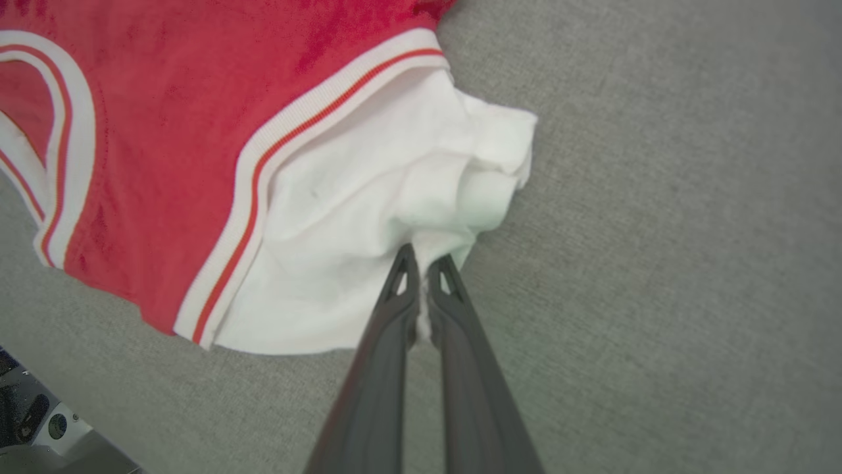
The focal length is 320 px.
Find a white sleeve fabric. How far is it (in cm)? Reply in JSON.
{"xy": [413, 172], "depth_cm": 11.1}
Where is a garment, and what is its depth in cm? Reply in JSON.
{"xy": [176, 101], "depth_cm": 13.4}
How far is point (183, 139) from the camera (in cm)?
13.4
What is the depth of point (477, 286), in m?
0.129
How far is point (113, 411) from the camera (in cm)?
13.9
